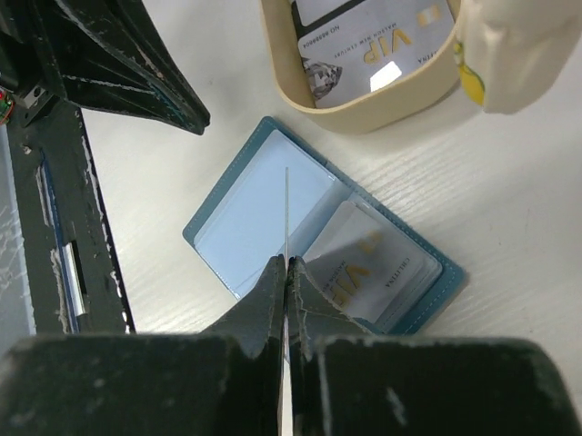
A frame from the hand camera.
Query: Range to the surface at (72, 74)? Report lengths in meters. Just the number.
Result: 0.21
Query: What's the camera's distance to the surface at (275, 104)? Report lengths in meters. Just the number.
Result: 0.27
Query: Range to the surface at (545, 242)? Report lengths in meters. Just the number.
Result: 0.18
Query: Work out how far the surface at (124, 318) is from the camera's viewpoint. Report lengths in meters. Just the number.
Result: 0.31
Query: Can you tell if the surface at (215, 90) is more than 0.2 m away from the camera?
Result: yes
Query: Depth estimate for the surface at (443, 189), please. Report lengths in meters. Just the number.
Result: 0.20
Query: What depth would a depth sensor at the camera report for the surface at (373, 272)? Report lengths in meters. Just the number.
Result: 0.20
